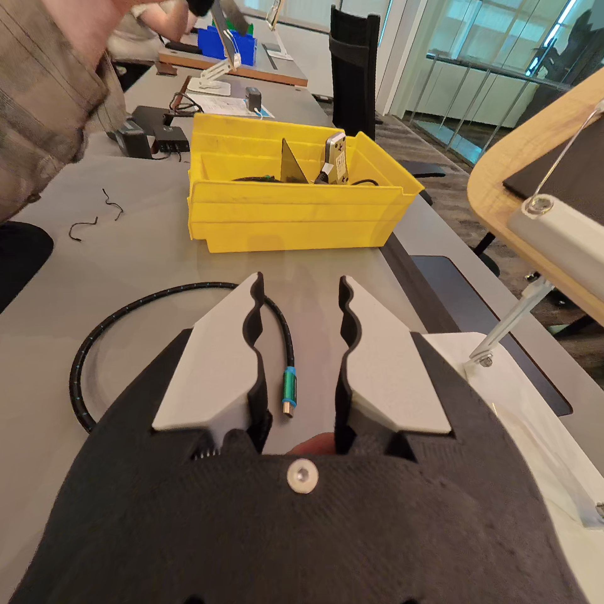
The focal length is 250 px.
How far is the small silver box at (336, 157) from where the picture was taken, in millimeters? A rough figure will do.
429
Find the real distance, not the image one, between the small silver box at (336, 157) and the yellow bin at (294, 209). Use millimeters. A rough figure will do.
192
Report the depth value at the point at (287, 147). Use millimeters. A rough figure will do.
401
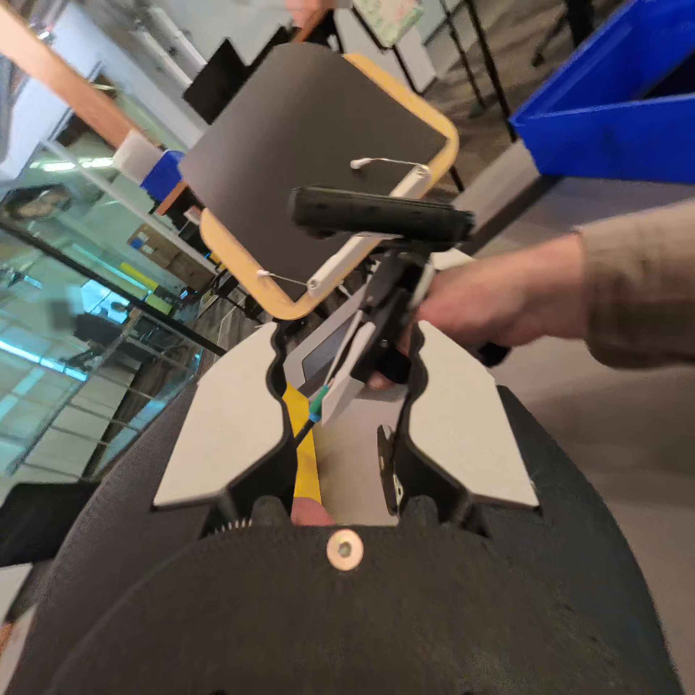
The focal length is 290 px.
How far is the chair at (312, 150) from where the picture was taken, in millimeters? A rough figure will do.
410
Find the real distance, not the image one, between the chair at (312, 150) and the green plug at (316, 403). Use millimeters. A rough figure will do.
363
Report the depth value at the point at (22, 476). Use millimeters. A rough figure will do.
3658
